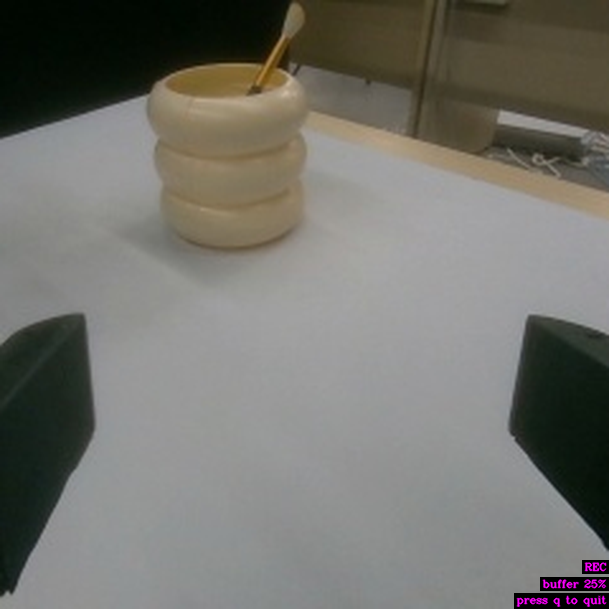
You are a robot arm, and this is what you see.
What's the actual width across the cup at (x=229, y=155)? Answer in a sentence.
The cup at (x=229, y=155) is approximately 0.095 metres in width.
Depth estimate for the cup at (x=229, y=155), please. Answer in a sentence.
The camera's distance to the cup at (x=229, y=155) comes out to 0.331 metres.
